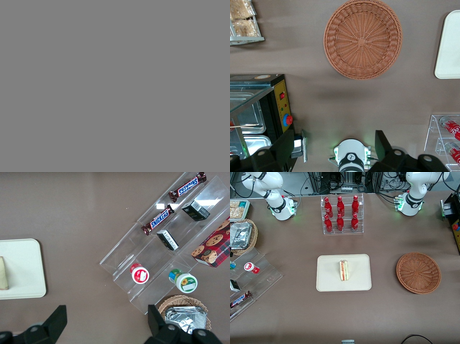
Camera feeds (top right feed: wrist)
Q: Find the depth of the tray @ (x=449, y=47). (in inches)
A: 22.3 in
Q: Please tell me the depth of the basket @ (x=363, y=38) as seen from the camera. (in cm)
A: 55.7 cm
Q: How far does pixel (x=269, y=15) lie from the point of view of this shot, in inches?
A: 21.7 in
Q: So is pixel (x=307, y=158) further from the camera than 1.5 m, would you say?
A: no
